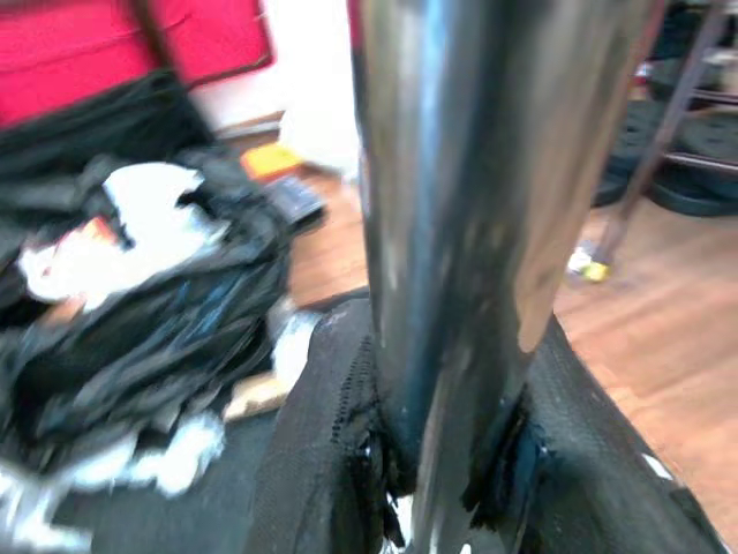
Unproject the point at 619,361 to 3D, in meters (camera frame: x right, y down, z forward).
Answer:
(0.366, 0.129, 0.688)

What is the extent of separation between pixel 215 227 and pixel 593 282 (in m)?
0.621

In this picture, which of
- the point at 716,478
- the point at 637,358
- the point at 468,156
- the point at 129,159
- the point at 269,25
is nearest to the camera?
the point at 468,156

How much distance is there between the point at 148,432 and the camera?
2.093ft

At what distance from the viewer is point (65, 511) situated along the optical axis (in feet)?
1.976

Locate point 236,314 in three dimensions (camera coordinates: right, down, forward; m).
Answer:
(-0.180, 0.055, 0.639)

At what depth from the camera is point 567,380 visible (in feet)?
0.207

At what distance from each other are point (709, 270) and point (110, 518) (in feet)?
3.191

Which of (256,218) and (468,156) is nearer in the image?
(468,156)

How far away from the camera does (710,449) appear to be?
0.586 metres

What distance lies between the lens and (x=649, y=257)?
2.708 feet

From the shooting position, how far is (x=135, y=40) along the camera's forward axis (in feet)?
3.112

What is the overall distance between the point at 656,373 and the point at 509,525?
730 mm

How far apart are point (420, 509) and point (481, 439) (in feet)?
0.048

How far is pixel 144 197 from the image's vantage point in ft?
2.260

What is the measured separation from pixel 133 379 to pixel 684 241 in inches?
36.23

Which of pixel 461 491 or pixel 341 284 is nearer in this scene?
pixel 461 491

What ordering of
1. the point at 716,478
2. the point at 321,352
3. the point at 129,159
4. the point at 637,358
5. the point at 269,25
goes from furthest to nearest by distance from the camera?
the point at 269,25 → the point at 129,159 → the point at 637,358 → the point at 716,478 → the point at 321,352

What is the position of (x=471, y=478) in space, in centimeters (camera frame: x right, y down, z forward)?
(1.4, 2.7, 6.3)

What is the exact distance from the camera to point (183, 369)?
2.101ft

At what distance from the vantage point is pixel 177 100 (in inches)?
31.97

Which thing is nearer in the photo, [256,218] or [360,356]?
[360,356]
